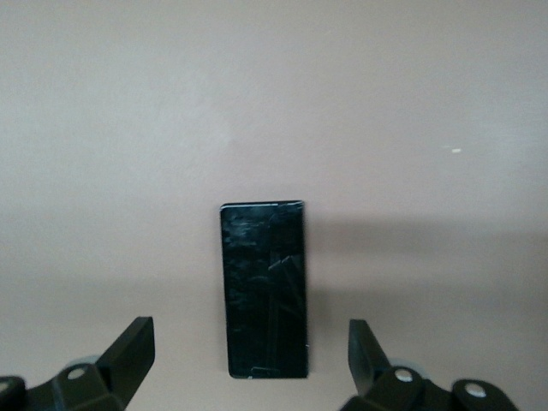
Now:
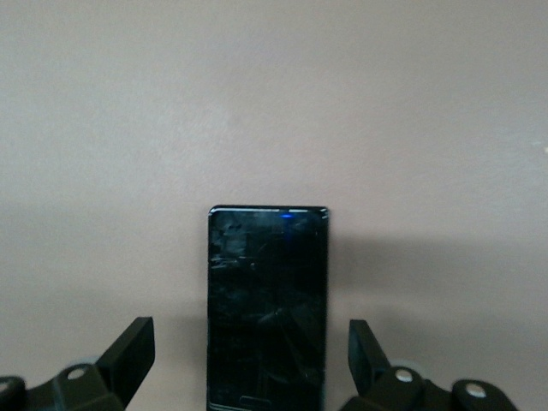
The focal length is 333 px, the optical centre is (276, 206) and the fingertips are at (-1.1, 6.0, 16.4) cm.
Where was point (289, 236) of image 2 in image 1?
[276, 223]
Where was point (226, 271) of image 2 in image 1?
[235, 248]
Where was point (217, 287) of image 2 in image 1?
[229, 260]
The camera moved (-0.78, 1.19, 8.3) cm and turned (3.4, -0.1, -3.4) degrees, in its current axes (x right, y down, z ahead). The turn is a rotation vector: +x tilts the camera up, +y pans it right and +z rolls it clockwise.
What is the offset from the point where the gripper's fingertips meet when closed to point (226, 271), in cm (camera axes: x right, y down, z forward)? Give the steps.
Same point in image 1: (235, 248)
Lens distortion: small
Without the rotation = (235, 248) rotated by (-3.4, 0.1, 3.4) degrees = (232, 266)
Parallax in x = 232 - 226 = 6 px, too small to triangulate
Estimated depth: about 19.8 cm
Right of the camera = (x - centre x) * depth / focal length = (226 - 276) * 19.8 / 333 = -3.0 cm
Down from the camera = (y - centre y) * depth / focal length = (271 - 206) * 19.8 / 333 = 3.9 cm
From the fingertips = (right, down, depth) - fingertips = (-3.0, 3.9, 19.8) - (-1.1, 6.0, 16.4) = (-1.9, -2.1, 3.4) cm
Between the fingers? no
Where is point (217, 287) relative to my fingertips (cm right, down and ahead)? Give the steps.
Same point in image 1: (229, 260)
Lens distortion: small
Without the rotation = (229, 260) rotated by (-3.4, 0.1, 3.4) degrees = (225, 278)
Parallax in y = 278 - 287 = -9 px, too small to triangulate
Estimated depth: about 19.8 cm
Right of the camera = (x - centre x) * depth / focal length = (217 - 276) * 19.8 / 333 = -3.5 cm
Down from the camera = (y - centre y) * depth / focal length = (287 - 206) * 19.8 / 333 = 4.8 cm
From the fingertips = (right, down, depth) - fingertips = (-3.5, 4.8, 19.8) - (-1.1, 6.0, 16.4) = (-2.4, -1.2, 3.4) cm
Between the fingers? no
